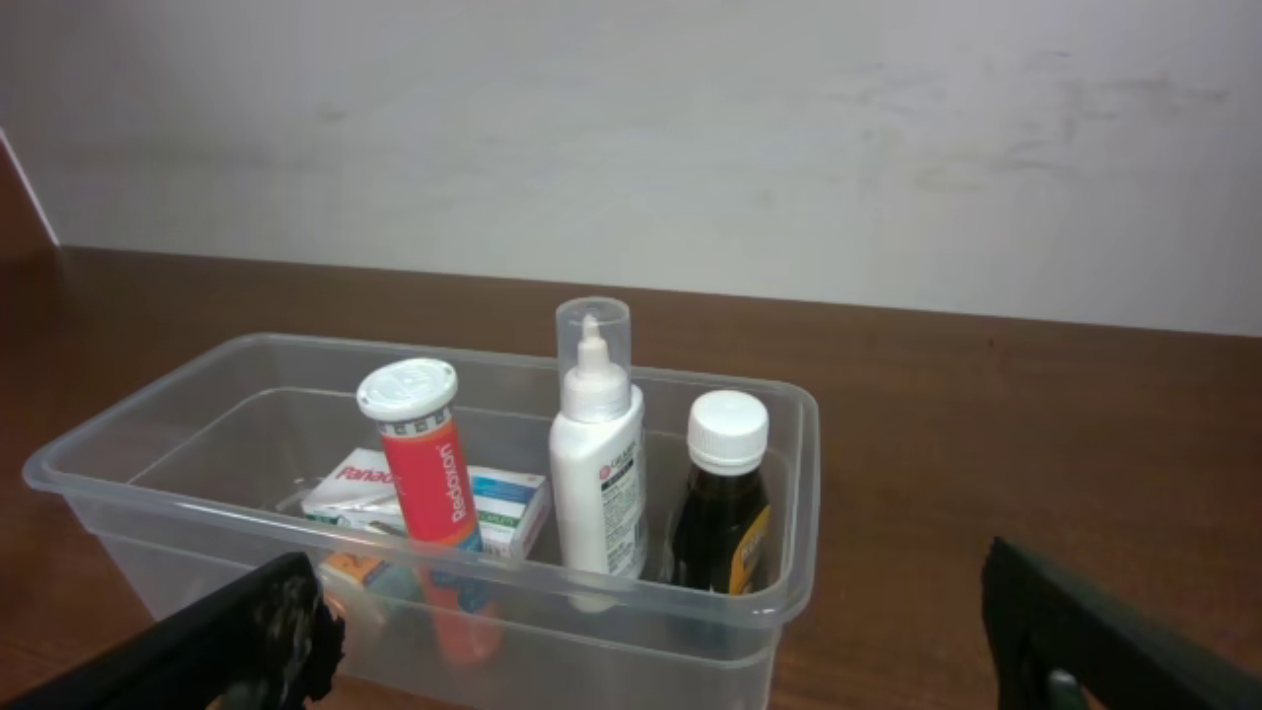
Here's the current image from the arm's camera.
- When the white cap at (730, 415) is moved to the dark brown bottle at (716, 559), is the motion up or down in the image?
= down
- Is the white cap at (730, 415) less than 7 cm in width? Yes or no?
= Yes.
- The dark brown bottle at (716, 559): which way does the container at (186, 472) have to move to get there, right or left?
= right
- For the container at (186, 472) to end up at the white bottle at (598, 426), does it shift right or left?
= right
